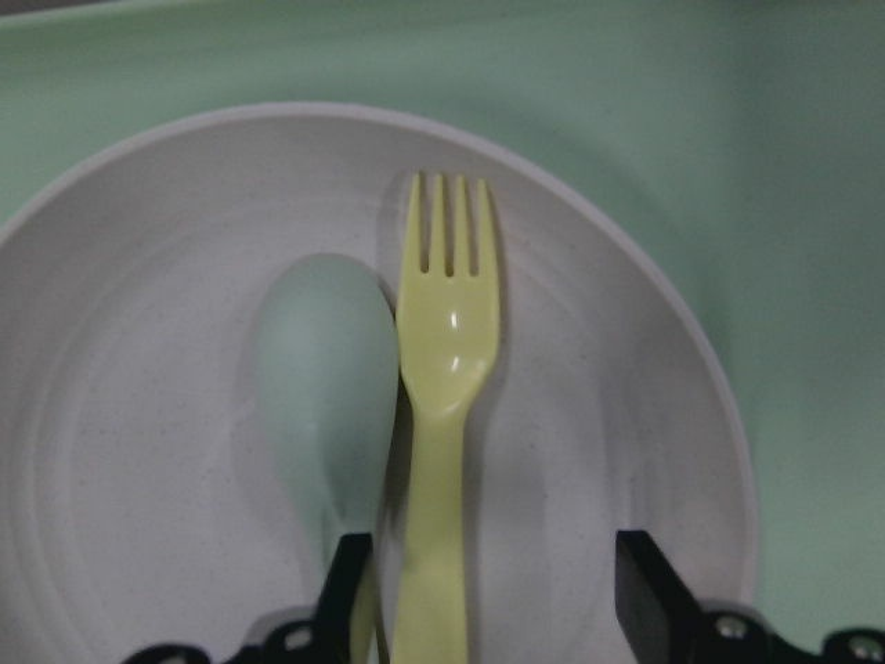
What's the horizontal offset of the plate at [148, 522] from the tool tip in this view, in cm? Roughly 9.4 cm to the left.
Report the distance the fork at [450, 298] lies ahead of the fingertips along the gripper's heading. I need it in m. 0.006 m ahead.
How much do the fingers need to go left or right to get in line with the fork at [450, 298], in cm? Best guess: 1.1 cm to the left.
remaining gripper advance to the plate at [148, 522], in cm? Roughly 1.6 cm ahead of the tips.
